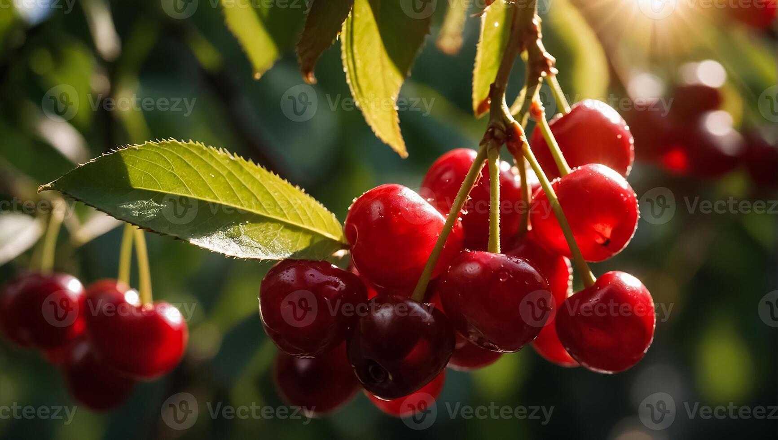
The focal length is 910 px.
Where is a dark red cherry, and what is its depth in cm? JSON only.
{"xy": [558, 293], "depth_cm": 18.8}
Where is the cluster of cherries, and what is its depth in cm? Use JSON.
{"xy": [464, 279], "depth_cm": 16.6}
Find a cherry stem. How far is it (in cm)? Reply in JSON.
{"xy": [450, 223], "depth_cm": 17.0}
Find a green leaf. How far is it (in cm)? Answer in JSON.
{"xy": [205, 200], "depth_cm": 17.7}
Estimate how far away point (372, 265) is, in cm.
17.6
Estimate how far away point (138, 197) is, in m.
0.170
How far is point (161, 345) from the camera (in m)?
0.242
